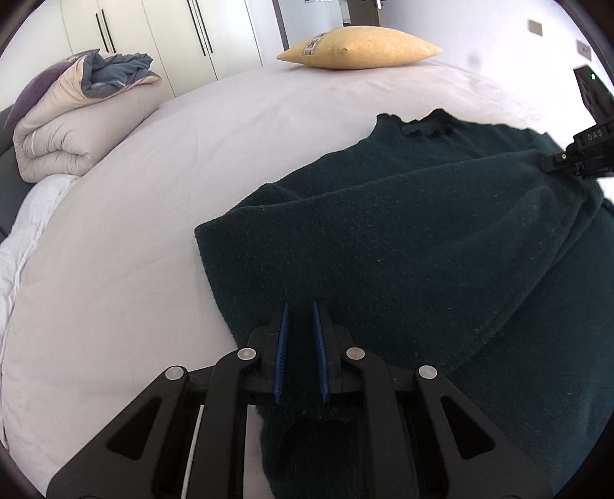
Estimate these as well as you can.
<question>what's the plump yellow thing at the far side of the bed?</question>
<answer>a pillow</answer>
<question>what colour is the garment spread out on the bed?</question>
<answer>very dark green, almost black</answer>
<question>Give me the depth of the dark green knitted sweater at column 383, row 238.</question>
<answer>5.6 in</answer>
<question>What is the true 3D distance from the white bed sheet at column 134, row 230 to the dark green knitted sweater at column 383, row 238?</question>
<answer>11.0 in</answer>
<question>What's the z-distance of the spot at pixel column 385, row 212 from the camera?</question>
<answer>6.0 in</answer>
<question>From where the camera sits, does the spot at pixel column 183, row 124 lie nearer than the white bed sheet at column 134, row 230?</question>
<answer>No</answer>
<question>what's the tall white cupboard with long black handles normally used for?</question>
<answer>storing clothes and other things</answer>
